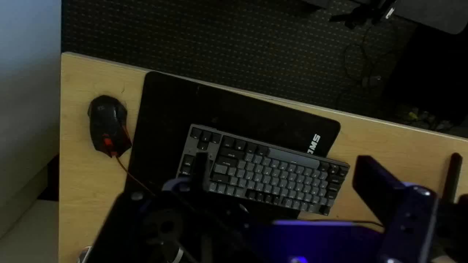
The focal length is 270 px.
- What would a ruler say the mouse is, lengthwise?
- Measured along its longest side, the mouse is about 11.7 cm.
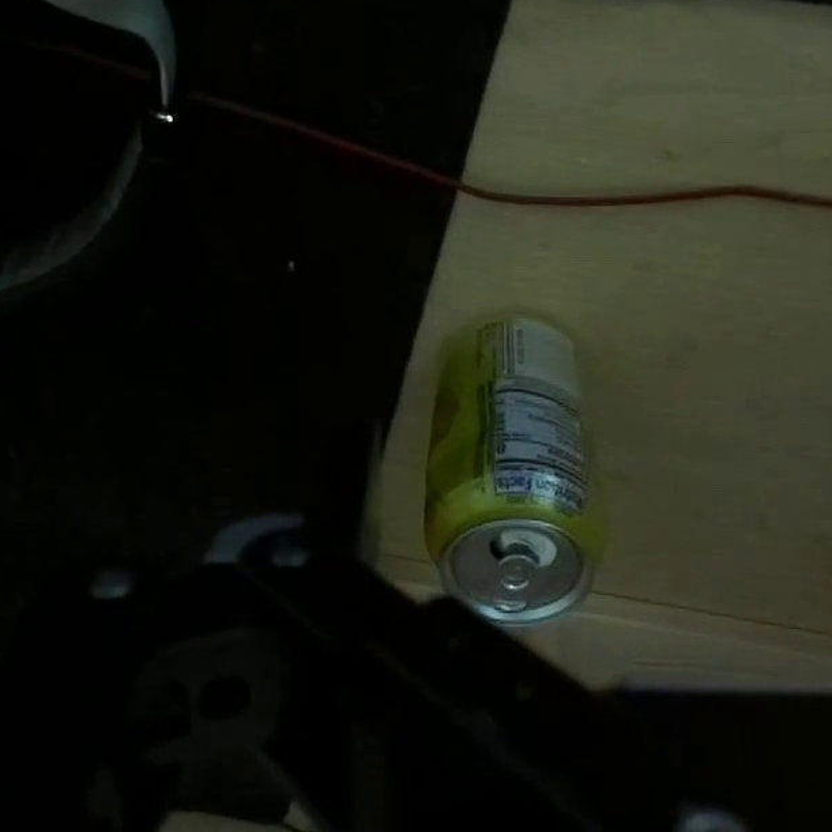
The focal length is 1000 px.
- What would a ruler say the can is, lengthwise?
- Measured along its longest side, the can is about 12.7 cm.
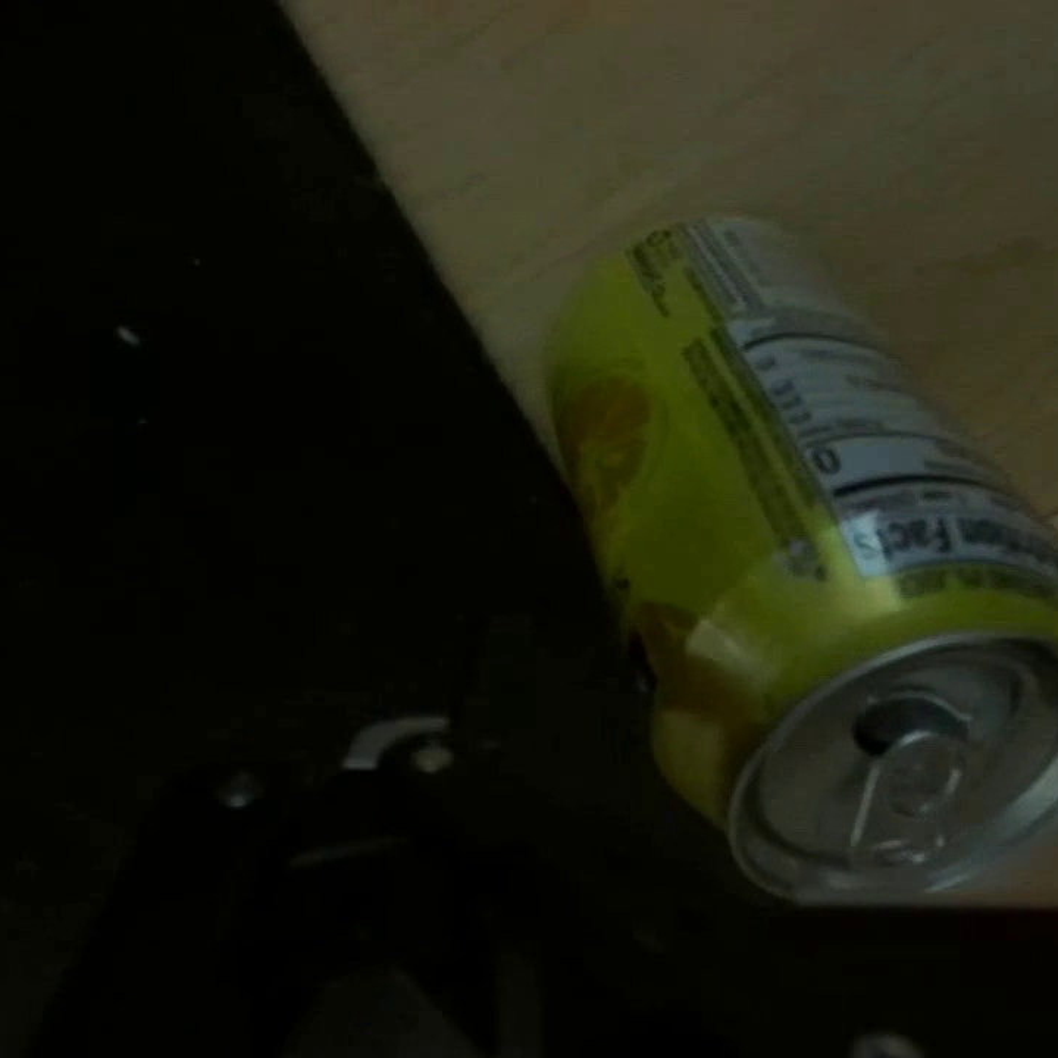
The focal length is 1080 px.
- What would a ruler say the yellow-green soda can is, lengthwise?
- Measured along its longest side, the yellow-green soda can is about 12.8 cm.
